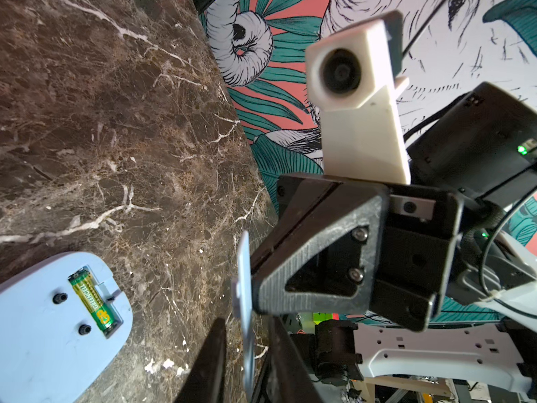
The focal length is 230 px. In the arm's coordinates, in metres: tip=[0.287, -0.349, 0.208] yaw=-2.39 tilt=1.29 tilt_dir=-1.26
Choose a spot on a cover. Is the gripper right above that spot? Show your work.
Cover: pixel (245, 283)
Going straight down, the gripper lands at: (72, 344)
Gap right in the picture ≈ -0.018 m (measured parallel to the ground, though from here the point appears right of the landing spot)
Gap up in the picture ≈ 0.011 m
Picture right, in the arm's axes = (cos(yaw), sin(yaw)) = (cos(-2.39), sin(-2.39)) = (-0.731, -0.683)
Picture up, in the arm's axes = (-sin(yaw), cos(yaw)) = (0.683, -0.731)
Move = gap right × picture right + gap up × picture up = -0.018 × (-0.731, -0.683) + 0.011 × (0.683, -0.731) = (0.021, 0.004) m
Goal = tip + move = (0.287, -0.349) + (0.021, 0.004) = (0.308, -0.345) m
Length of the move = √(0.021² + 0.004²) = 0.021 m
Lined up (within 0.02 m)? 0.021 ≥ 0.02, so no
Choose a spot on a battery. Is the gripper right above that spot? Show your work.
Battery: pixel (94, 301)
Going straight down, the gripper lands at: (72, 344)
Gap right in the picture ≈ 0.005 m
Gap up in the picture ≈ 0.029 m
Picture right, in the arm's axes = (cos(yaw), sin(yaw)) = (cos(-2.39), sin(-2.39)) = (-0.731, -0.683)
Picture up, in the arm's axes = (-sin(yaw), cos(yaw)) = (0.683, -0.731)
Move = gap right × picture right + gap up × picture up = 0.005 × (-0.731, -0.683) + 0.029 × (0.683, -0.731) = (0.016, -0.025) m
Goal = tip + move = (0.287, -0.349) + (0.016, -0.025) = (0.303, -0.374) m
Length of the move = √(0.016² + (-0.025)²) = 0.030 m
Lined up (within 0.02 m)? 0.030 ≥ 0.02, so no
